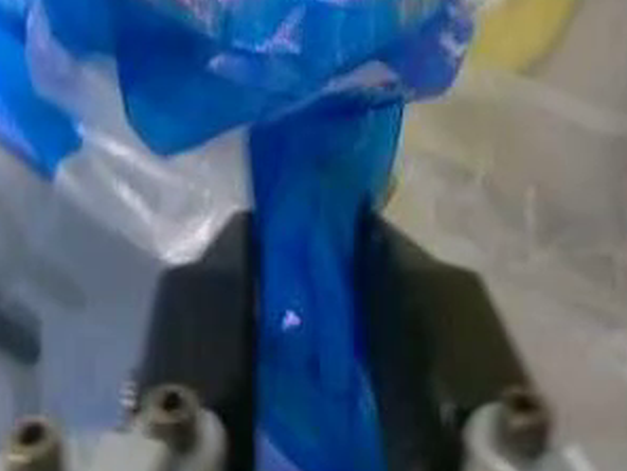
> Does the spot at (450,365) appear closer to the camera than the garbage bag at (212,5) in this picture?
yes
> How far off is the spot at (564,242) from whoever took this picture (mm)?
The camera is 200mm from the spot at (564,242).
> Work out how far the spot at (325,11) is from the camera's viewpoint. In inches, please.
Around 5.1in.
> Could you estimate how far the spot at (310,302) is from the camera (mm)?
Estimated at 134mm.
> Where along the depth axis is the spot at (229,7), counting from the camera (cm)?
It's 12.8cm away.
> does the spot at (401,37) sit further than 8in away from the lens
no
